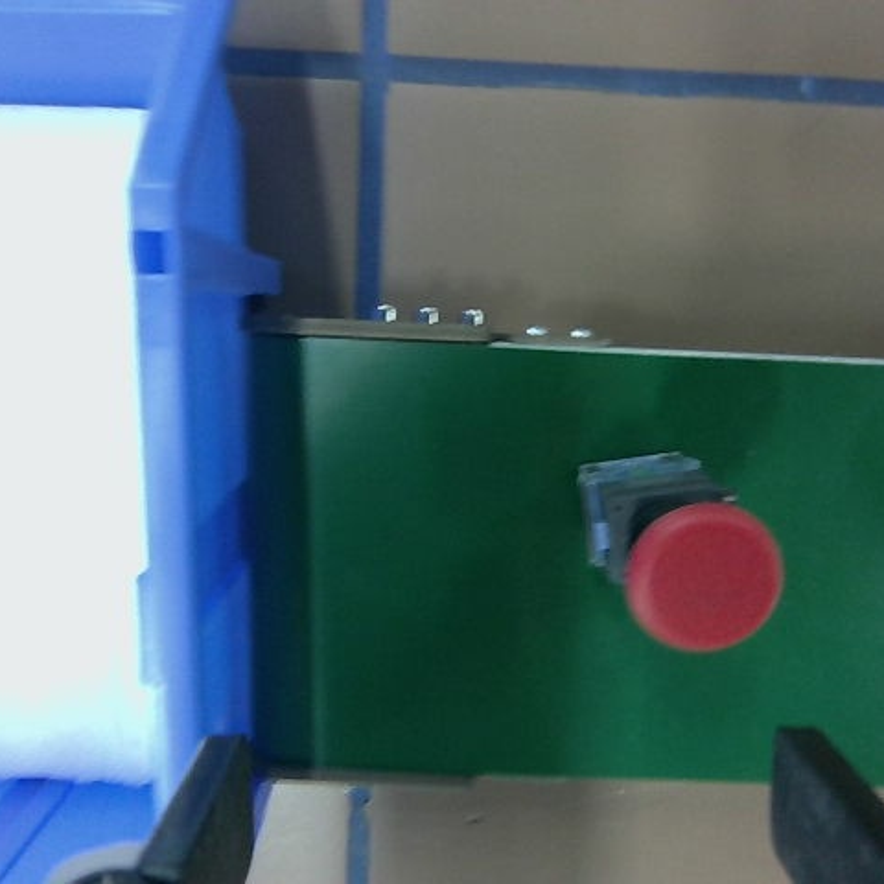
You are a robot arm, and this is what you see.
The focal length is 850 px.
> Describe the move, relative to the hand, that would put the fingertips at the red button. Measure in m.
right by 0.058; up by 0.016; forward by 0.069
